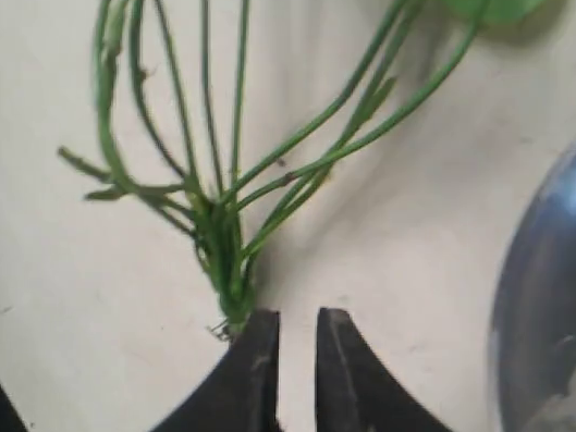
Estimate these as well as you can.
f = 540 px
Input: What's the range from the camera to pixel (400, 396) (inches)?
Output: 3.2
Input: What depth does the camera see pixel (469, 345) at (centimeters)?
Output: 20.0
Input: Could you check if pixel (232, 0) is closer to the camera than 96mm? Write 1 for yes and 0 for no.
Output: 0
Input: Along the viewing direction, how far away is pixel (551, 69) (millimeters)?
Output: 176
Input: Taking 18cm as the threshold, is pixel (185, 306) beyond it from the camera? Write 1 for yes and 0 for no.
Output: 1
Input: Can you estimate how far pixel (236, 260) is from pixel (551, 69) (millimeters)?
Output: 137
